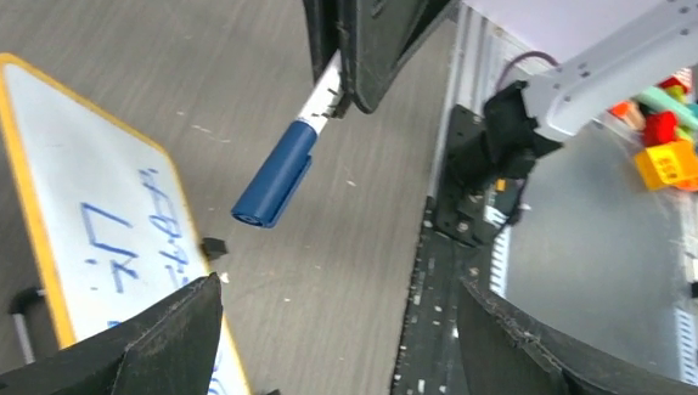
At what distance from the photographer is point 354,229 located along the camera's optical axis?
571mm

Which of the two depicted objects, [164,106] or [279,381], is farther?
[164,106]

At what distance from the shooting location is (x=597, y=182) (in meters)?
0.828

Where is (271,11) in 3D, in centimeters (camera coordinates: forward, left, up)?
(63.7, 9.2, 22.1)

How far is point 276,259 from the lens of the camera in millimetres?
511

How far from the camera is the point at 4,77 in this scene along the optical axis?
273mm

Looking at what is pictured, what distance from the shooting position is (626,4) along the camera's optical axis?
0.784 metres

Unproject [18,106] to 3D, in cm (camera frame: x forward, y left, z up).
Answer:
(27.4, 17.3, 4.8)

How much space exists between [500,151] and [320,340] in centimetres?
28.1

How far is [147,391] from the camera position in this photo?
0.091 meters

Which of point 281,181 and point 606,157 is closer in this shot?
point 281,181

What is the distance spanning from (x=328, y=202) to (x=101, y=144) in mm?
264

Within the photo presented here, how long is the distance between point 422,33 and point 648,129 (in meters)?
0.887

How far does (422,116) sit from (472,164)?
0.332 ft

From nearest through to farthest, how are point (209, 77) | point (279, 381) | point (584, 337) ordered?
point (279, 381) → point (209, 77) → point (584, 337)

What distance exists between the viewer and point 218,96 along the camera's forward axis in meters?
0.553

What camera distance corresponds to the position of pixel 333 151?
0.600m

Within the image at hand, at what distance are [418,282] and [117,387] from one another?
1.708ft

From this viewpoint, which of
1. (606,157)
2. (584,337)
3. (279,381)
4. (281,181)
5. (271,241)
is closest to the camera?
(281,181)

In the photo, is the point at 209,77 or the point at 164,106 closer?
the point at 164,106

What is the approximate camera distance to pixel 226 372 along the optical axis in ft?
1.311

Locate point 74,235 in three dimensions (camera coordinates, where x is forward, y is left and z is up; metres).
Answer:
(0.278, 0.147, -0.020)

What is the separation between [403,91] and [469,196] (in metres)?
0.162
